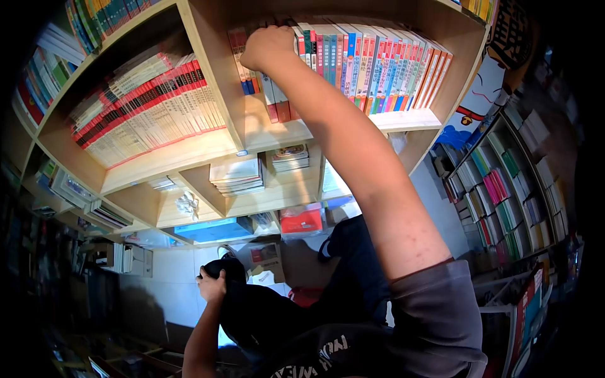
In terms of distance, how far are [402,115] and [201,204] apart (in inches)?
33.61

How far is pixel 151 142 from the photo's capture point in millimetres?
449

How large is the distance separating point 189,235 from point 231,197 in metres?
0.394

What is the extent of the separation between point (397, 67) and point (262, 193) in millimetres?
676

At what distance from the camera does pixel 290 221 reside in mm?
959

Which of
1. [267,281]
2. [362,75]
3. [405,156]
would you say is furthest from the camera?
[267,281]

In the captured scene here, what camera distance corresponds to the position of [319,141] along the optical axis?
262mm

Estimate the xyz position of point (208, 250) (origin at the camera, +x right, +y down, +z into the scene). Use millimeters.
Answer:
(-579, 403, 1174)

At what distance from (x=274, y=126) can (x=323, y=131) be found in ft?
0.822

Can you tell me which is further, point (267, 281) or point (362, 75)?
point (267, 281)

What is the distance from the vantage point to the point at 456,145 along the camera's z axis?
925 millimetres

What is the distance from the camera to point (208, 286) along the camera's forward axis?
20.90 inches

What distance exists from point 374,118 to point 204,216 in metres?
0.759

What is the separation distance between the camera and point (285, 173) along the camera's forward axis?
2.777 feet

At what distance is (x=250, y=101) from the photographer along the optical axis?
527 mm

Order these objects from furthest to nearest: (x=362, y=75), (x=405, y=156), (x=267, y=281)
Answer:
1. (x=267, y=281)
2. (x=405, y=156)
3. (x=362, y=75)

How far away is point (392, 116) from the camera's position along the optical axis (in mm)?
474

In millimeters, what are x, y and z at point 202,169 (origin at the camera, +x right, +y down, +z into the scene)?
(-322, -75, 621)

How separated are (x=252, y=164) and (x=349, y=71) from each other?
1.558ft

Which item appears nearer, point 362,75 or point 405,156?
point 362,75

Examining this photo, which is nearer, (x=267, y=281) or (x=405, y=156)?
(x=405, y=156)

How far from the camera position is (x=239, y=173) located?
2.257 ft

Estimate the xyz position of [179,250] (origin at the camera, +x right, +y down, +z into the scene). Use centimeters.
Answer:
(-83.6, 43.2, 117.9)
